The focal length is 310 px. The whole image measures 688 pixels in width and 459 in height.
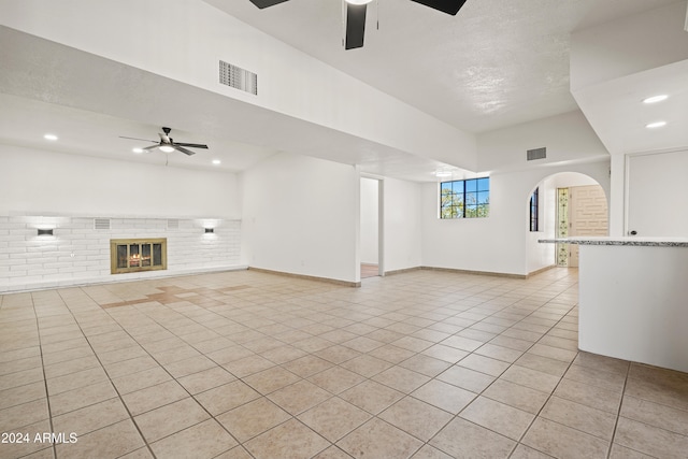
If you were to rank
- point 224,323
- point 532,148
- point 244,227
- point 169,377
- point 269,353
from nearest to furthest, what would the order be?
1. point 169,377
2. point 269,353
3. point 224,323
4. point 532,148
5. point 244,227

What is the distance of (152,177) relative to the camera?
8141mm

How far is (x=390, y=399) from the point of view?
215cm

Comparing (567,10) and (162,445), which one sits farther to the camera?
(567,10)

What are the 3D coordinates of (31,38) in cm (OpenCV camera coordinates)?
(-203, -124, 203)

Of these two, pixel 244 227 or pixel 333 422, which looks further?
pixel 244 227

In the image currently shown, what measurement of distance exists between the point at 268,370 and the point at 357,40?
108 inches

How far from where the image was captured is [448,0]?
1.88 meters

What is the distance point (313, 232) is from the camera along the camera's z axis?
7.20m

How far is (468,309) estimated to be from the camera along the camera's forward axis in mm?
4539

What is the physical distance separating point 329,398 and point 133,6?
3.24 m

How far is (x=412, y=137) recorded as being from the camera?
5117mm

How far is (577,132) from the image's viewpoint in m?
5.50

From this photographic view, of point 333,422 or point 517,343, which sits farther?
point 517,343

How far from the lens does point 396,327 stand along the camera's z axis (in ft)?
12.2

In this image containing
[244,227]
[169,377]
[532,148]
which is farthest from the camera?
[244,227]

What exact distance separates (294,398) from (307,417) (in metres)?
0.26

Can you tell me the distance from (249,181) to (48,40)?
23.7 ft

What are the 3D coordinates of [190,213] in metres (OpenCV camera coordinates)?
(-4.33, -0.46, 8.84)

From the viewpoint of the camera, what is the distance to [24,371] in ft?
8.61

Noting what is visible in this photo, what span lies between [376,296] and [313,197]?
2927 millimetres

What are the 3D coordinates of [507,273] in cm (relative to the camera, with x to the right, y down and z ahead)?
(375, 101, 715)

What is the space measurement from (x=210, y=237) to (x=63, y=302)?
163 inches
